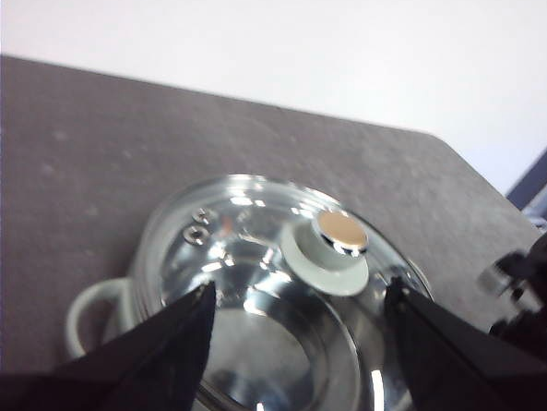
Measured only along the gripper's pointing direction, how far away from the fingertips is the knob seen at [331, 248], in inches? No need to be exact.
5
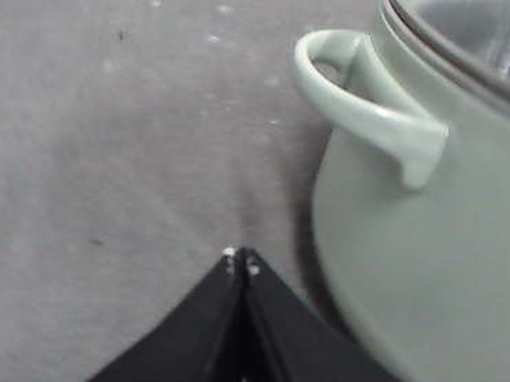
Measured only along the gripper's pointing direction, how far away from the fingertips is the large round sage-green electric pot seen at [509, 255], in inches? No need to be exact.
2
